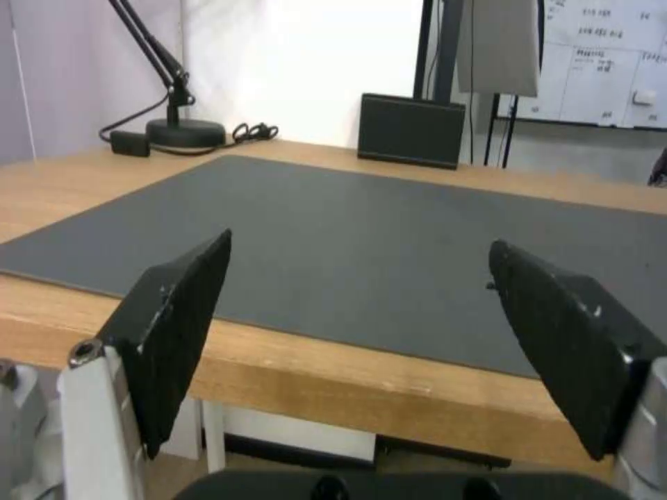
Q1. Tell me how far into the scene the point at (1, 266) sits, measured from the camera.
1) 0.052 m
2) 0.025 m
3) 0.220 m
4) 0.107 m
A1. 3

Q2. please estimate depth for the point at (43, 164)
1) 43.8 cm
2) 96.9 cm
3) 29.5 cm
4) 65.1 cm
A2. 1

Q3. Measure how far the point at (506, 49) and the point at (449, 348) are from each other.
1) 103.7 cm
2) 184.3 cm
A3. 2

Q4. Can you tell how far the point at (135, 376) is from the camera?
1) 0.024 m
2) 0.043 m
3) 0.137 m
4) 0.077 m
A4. 4

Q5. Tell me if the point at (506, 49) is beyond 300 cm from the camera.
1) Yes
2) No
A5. 2

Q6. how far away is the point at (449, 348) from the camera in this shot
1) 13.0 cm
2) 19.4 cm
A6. 2

